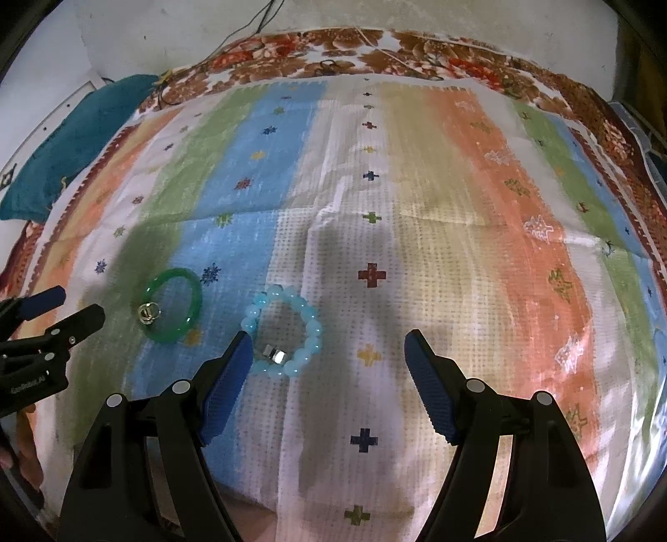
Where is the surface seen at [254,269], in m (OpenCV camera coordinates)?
(-0.064, -0.002, 0.202)

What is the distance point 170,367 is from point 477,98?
2.039 feet

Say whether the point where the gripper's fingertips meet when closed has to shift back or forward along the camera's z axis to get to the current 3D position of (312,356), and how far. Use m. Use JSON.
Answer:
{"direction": "forward", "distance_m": 0.034}

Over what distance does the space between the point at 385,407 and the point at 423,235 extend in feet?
0.446

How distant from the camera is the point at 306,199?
0.765ft

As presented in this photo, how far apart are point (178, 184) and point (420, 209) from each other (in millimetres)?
295

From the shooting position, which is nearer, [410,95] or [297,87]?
[410,95]

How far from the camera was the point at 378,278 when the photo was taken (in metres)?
0.186

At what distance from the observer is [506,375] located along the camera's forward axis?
14.4 cm

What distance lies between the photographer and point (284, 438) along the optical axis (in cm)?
13.8

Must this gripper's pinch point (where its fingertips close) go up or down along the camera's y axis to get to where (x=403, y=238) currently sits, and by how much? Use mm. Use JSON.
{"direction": "up", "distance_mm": 64}

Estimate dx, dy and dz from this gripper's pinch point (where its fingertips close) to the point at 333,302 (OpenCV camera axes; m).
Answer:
(0.000, -0.016, 0.052)

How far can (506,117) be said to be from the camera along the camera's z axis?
32.7 centimetres

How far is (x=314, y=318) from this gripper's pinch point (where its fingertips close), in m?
0.049

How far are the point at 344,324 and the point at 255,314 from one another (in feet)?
0.218

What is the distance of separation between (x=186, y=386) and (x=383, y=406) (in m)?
0.118

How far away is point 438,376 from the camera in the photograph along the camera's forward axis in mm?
80

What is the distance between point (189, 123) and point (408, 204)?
43.4 centimetres

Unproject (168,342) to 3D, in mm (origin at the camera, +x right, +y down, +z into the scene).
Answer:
(-139, 59, 179)

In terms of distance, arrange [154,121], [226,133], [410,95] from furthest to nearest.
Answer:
[154,121], [410,95], [226,133]

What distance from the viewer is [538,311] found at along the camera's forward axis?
0.162 metres

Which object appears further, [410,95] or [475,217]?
[410,95]

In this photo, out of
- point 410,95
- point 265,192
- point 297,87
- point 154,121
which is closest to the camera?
point 265,192

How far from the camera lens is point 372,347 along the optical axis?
16.3 centimetres

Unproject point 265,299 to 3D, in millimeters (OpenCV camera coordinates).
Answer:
(-51, 20, 187)

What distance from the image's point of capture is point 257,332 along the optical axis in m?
0.175

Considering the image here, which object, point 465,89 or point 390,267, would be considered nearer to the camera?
point 390,267
